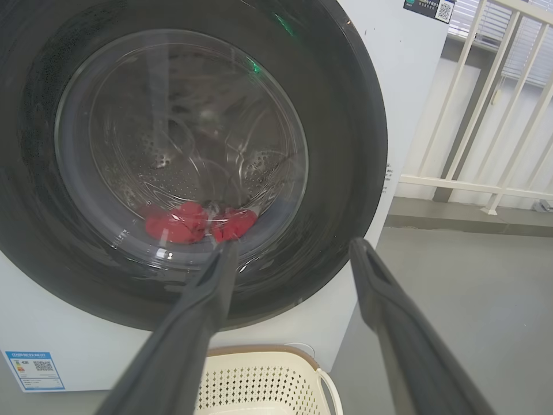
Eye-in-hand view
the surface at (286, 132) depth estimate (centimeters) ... 36.8
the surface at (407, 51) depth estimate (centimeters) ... 32.1
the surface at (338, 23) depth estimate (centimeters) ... 25.8
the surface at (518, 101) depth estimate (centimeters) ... 127.4
